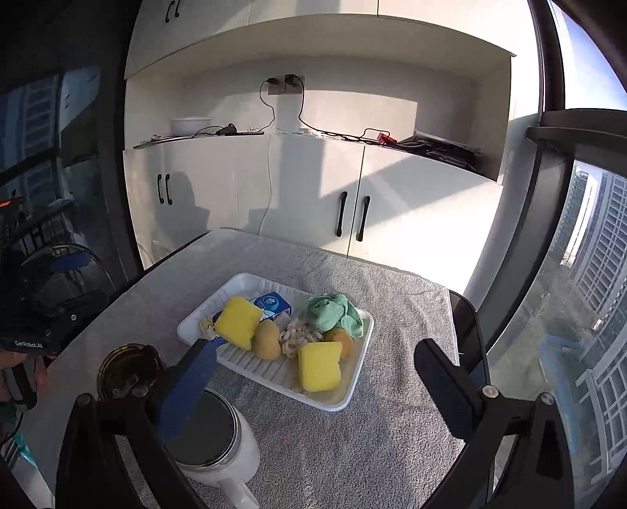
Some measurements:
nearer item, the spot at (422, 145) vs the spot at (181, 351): the spot at (181, 351)
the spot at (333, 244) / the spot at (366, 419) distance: 51.6 centimeters
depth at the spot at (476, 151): 51.4 centimeters
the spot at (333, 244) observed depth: 70.5 centimeters
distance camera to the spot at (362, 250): 68.2 centimeters
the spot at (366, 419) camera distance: 26.7 centimeters
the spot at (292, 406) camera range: 27.9 centimeters
